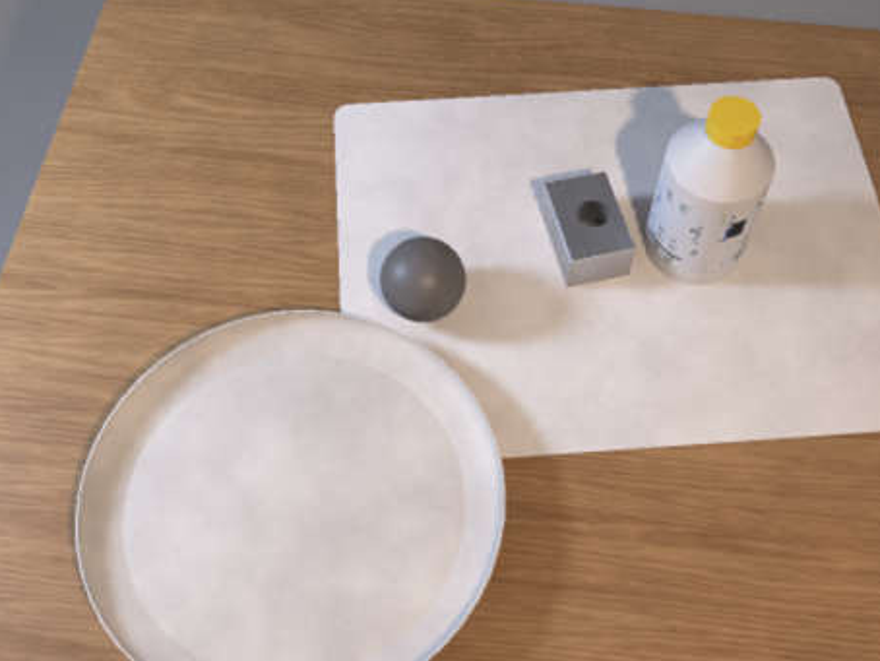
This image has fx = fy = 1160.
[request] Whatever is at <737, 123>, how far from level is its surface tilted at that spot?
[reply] 0 deg.
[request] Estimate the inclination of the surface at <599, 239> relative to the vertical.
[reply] 90 deg.
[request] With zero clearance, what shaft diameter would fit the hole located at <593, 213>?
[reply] 22 millimeters.
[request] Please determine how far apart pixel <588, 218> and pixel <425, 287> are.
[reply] 139 millimeters.
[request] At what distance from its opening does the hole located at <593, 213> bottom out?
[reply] 25 millimeters.
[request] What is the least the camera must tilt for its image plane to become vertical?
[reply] 60 deg.
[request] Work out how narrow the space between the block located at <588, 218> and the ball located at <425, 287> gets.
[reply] 67 millimeters.
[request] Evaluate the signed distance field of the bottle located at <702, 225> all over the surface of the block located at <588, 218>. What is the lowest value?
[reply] 17 millimeters.
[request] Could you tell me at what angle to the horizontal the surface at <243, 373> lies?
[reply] 2 deg.
